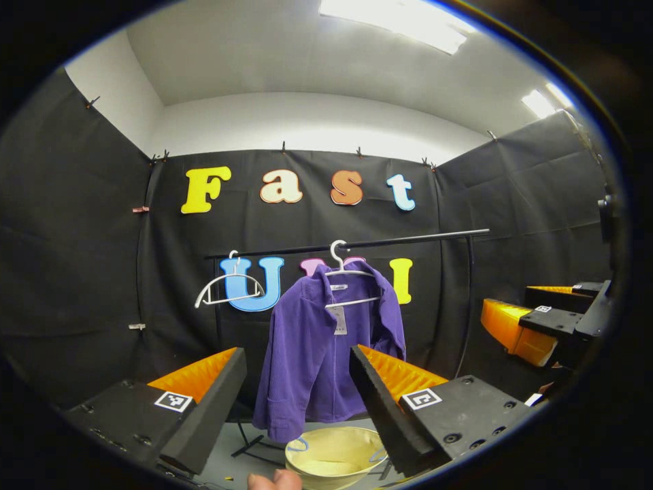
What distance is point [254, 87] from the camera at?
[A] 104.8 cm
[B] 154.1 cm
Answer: B
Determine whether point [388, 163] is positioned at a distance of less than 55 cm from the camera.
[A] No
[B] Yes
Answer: A
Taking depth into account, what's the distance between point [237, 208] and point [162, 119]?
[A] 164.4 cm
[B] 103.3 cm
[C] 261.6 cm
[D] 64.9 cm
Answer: A
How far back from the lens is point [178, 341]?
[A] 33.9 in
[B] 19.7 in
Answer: A
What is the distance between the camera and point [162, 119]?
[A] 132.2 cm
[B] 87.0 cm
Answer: A
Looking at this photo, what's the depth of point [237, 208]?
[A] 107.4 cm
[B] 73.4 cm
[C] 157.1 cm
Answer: A
